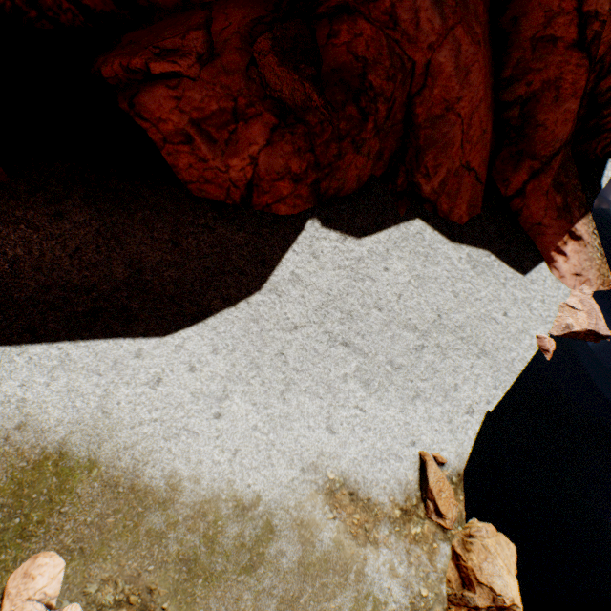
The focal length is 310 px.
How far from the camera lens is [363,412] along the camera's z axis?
7.66 m

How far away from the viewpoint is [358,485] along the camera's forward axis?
6.90 meters

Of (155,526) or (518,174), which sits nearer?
(155,526)

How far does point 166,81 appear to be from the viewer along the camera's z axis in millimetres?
7746

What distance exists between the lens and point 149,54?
7488 millimetres

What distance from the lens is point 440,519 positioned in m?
7.28

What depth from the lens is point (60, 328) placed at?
22.3ft

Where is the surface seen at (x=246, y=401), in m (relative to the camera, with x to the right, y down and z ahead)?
(-1.33, 2.18, 6.95)

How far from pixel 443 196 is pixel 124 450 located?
36.8ft

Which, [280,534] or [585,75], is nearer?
[280,534]

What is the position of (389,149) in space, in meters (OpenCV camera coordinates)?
(2.66, -4.91, 9.62)

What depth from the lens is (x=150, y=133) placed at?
802cm

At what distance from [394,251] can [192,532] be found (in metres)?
8.45

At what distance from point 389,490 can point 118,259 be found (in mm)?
8513

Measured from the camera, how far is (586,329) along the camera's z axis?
11227 millimetres

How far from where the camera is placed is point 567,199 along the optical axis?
1274cm

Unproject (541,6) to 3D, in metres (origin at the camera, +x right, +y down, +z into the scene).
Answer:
(8.18, -10.36, 10.57)

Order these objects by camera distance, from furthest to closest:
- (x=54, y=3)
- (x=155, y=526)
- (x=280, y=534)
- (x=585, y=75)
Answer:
(x=585, y=75)
(x=54, y=3)
(x=280, y=534)
(x=155, y=526)

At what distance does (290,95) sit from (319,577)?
11.0 metres

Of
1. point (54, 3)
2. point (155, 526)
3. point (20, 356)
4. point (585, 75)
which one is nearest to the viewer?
point (155, 526)

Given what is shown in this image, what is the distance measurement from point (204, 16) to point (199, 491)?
11621mm

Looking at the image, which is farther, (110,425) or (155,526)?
(110,425)

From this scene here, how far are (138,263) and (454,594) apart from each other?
34.0ft
